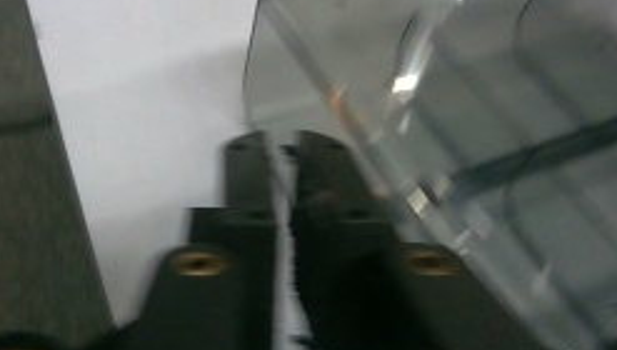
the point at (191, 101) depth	7.2 inches
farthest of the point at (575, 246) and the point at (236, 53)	the point at (236, 53)
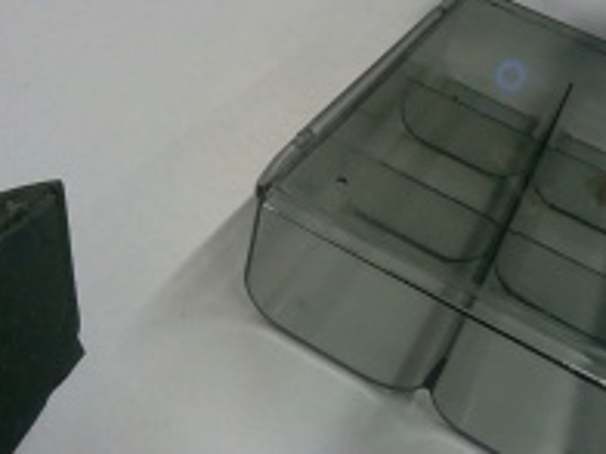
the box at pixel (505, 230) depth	8.9 inches
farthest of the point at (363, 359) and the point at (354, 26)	the point at (354, 26)
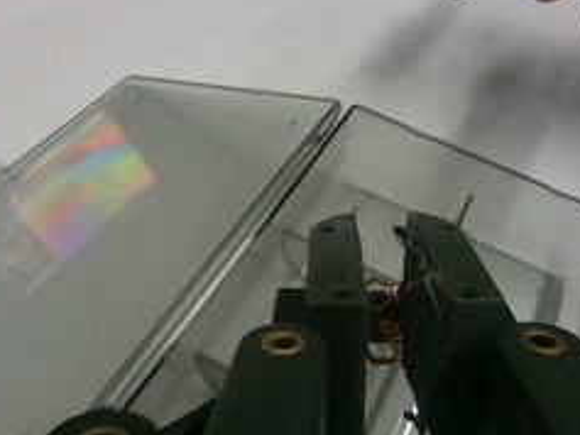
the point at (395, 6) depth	14.4 inches
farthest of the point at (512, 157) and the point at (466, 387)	the point at (512, 157)
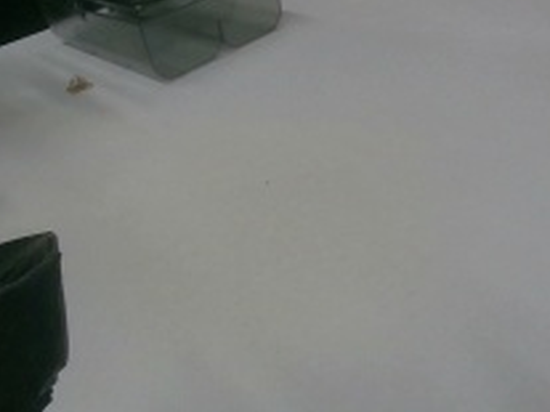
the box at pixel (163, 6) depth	15.3 inches
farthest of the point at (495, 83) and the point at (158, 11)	the point at (158, 11)
